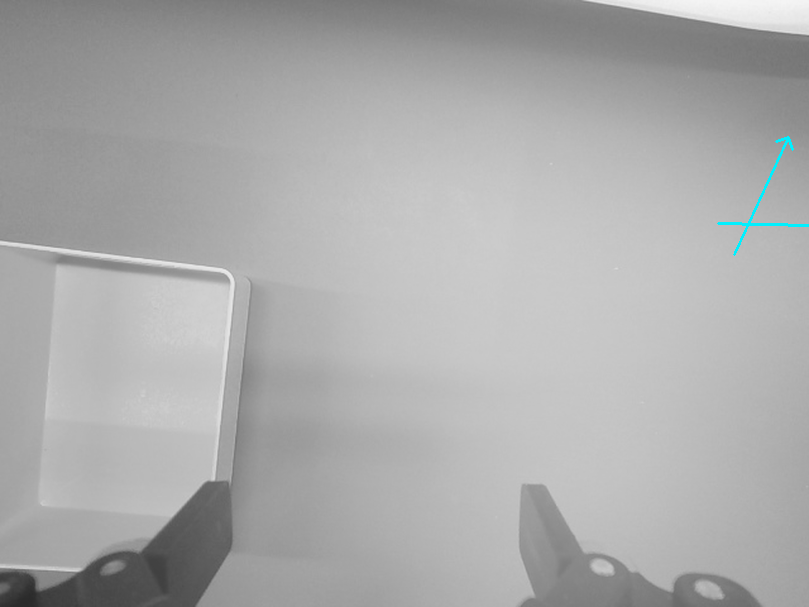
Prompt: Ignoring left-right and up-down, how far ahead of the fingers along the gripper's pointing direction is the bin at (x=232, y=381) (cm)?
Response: roughly 36.0 cm

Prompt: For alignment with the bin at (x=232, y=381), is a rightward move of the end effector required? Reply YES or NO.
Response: NO

